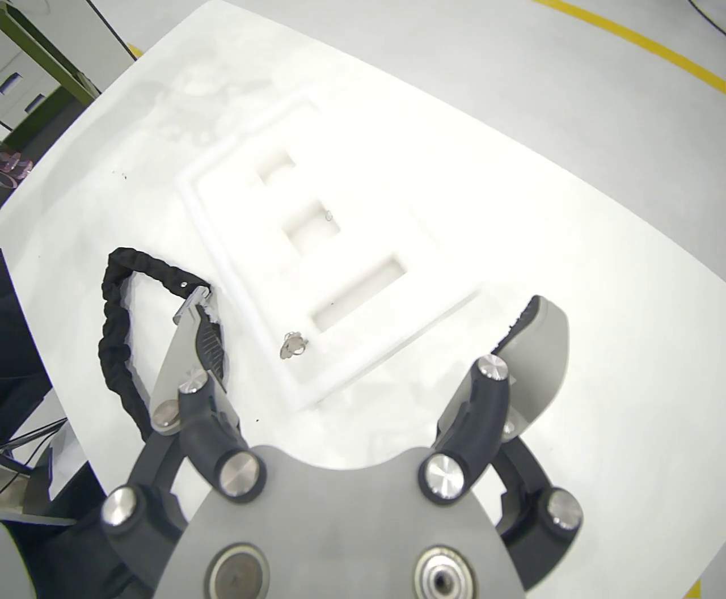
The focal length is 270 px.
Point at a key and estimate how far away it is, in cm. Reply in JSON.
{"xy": [291, 346], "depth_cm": 24.2}
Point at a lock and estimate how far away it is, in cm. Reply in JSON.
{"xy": [110, 346], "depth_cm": 29.5}
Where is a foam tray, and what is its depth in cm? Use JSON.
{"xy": [238, 164], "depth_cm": 31.3}
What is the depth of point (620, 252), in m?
0.241
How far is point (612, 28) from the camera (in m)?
1.017
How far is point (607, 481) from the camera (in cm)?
20.1
